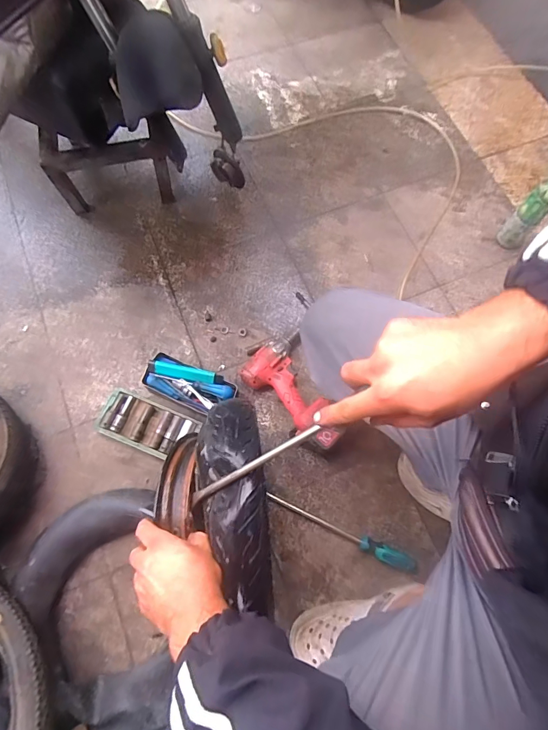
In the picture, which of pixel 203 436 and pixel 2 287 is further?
pixel 2 287

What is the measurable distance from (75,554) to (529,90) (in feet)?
5.682

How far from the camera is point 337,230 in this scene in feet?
3.293

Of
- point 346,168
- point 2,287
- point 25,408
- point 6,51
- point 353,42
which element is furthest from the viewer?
point 353,42

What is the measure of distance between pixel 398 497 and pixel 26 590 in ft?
2.328

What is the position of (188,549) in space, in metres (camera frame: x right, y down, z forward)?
(-0.096, 0.207, 0.445)

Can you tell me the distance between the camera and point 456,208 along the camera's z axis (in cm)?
104.8

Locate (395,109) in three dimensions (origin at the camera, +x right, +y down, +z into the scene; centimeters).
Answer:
(35.0, -73.3, 114.0)

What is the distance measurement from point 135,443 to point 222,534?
0.409m

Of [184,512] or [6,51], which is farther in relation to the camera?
[6,51]

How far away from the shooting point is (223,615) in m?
0.360

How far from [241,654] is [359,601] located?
495mm

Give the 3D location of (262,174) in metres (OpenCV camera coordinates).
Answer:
(-0.031, -0.498, 1.041)

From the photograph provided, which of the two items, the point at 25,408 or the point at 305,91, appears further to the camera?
the point at 305,91

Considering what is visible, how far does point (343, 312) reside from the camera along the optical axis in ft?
2.012

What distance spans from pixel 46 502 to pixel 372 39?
1.540m

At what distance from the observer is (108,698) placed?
66.7cm

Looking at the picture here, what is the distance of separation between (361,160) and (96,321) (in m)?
0.800

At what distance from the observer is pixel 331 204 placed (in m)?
1.029

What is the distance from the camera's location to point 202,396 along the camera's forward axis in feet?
2.707

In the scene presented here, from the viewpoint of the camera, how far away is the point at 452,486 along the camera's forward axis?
0.546 metres

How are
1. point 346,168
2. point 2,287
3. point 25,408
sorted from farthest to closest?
point 346,168 → point 2,287 → point 25,408

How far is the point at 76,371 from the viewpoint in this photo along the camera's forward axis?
87.9 cm
